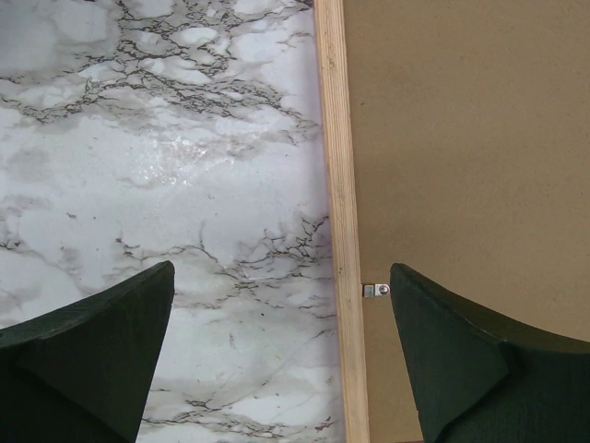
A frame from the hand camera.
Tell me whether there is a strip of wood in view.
Yes, there is.
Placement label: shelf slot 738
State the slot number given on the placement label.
The label gives shelf slot 738.
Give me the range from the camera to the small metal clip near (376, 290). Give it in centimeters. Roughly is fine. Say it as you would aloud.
Twenty-two centimetres.
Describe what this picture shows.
Two dark gripper fingers reach in over a white marble-patterned surface and a brown board edged by a pale wooden strip, with a small metal fitting beside the strip.
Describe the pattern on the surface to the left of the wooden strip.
It has a marble-like pattern of dark grey veins running over a white background.
